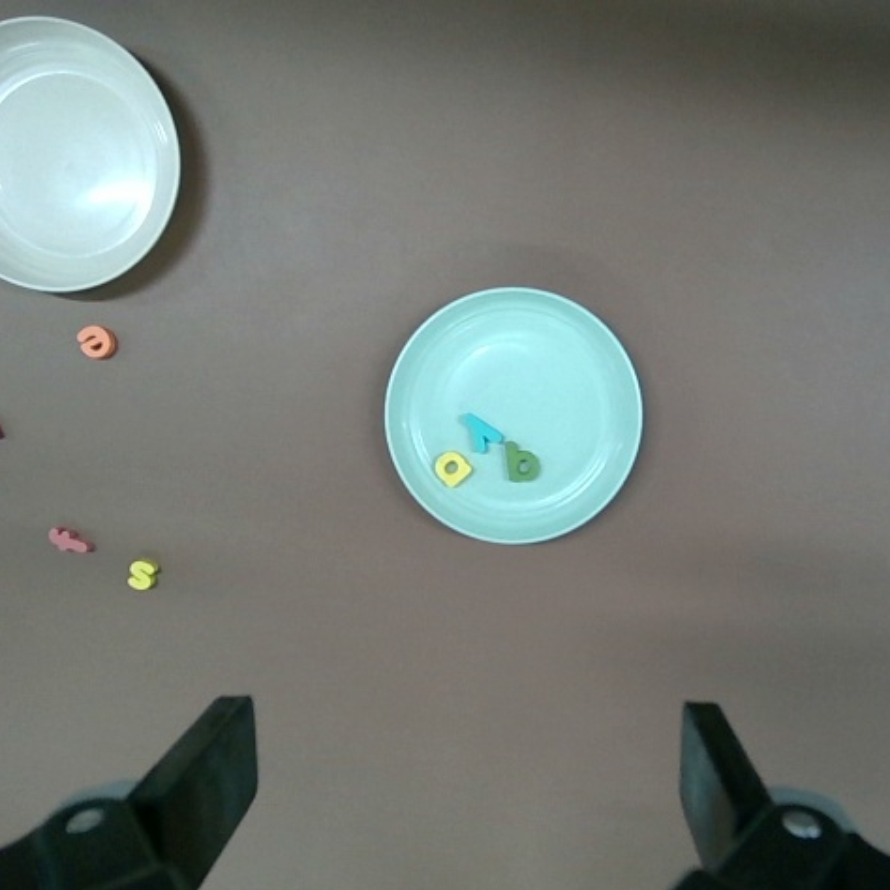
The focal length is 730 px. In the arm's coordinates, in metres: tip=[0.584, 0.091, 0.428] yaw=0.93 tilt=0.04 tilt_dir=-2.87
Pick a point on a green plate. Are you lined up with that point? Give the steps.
Green plate: at (515, 357)
Going straight down, the gripper lands at: (520, 478)
Offset right in the image ≈ -0.003 m
Offset up in the image ≈ 0.096 m
Image right, in the arm's axes = (cos(yaw), sin(yaw)) = (cos(0.93), sin(0.93)) = (0.598, 0.802)
Image up, in the arm's axes = (-sin(yaw), cos(yaw)) = (-0.802, 0.598)
Move = offset right · image right + offset up · image up = -0.003 · (0.598, 0.802) + 0.096 · (-0.802, 0.598) = (-0.079, 0.055) m
Goal = tip + move = (0.584, 0.091) + (-0.079, 0.055) = (0.505, 0.146) m
Distance to move = √((-0.079)² + 0.055²) = 0.096 m
Lined up (within 0.02 m)? 0.096 ≥ 0.02, so no
